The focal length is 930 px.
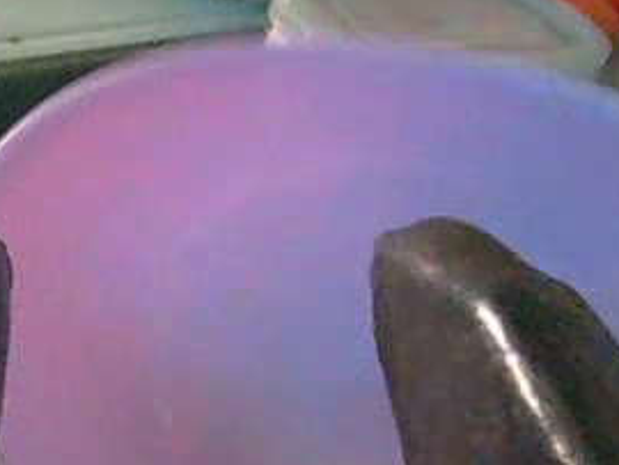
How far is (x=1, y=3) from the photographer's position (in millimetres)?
263

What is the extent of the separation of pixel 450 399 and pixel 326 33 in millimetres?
170

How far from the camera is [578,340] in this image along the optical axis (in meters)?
0.074

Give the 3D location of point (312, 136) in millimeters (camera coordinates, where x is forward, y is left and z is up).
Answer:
(180, 0, 19)

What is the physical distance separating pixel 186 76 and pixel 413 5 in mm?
117

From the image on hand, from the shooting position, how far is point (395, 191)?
0.614 ft

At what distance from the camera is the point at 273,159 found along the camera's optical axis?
177 mm

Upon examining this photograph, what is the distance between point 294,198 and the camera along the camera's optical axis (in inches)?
7.20

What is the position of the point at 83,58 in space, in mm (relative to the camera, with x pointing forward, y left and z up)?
(247, 62, 48)

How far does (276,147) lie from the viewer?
0.177 meters

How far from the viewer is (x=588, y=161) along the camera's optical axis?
7.33 inches

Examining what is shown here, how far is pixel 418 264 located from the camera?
0.091 metres

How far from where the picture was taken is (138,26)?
0.890 feet

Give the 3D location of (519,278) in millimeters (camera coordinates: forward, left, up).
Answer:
(82, -17, -4)
